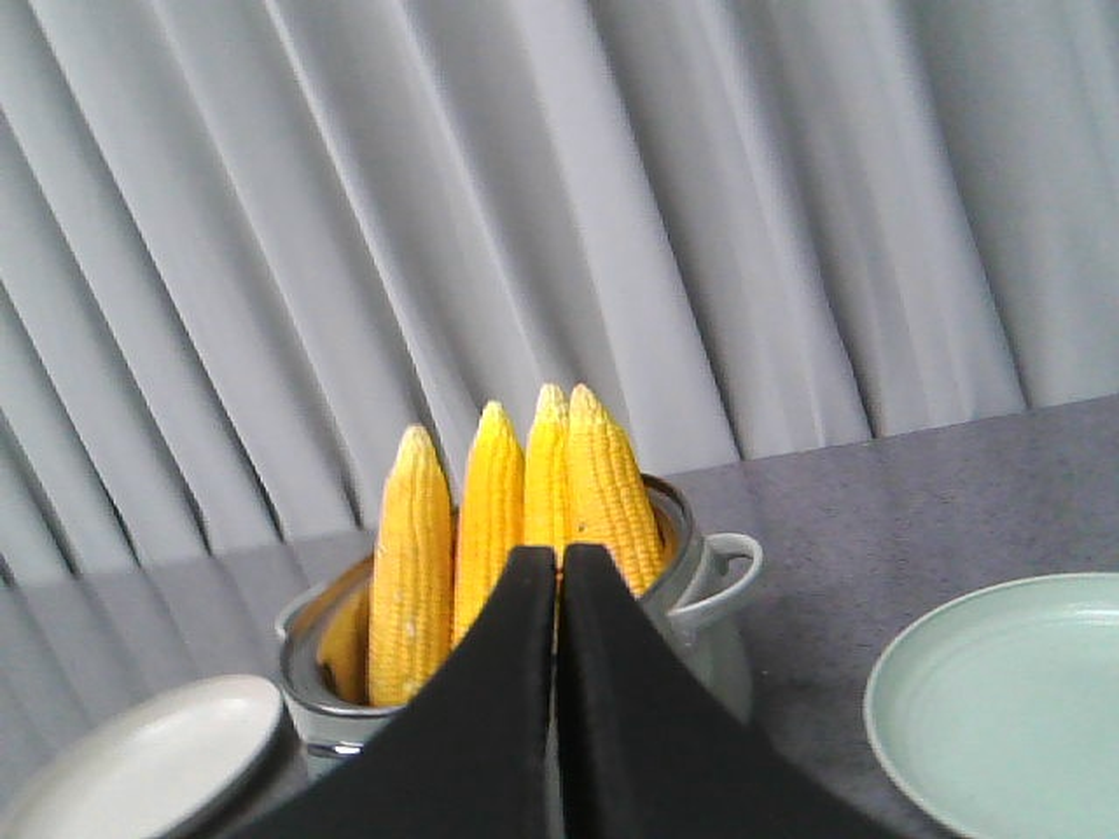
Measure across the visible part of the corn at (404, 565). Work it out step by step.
Actual size ≈ 4.5 cm
Edge pixels: (375, 564), (450, 567)
Size in the image = √((450 − 375)² + (567 − 564)²) = 75 px
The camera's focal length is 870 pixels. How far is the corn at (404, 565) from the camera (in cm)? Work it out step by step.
Distance = focal length × actual size / size in the image = 870 × 4.5 / 75 = 52.2 cm
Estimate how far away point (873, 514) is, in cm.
67.4
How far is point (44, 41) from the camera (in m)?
0.92
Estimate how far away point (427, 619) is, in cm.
51.1
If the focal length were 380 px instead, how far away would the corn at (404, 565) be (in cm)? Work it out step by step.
Distance = focal length × actual size / size in the image = 380 × 4.5 / 75 = 22.8 cm
